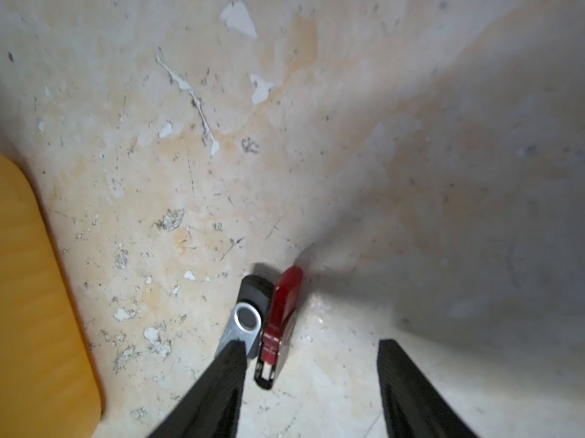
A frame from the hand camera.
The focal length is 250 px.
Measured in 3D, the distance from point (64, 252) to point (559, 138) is 27.8 centimeters.
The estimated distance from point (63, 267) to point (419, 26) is 25.7 centimeters.
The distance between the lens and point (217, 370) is 7.7 centimeters.
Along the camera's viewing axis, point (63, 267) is 18.8 centimeters out.
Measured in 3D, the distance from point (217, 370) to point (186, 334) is 9.0 centimeters.
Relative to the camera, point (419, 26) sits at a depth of 8.3 centimeters.
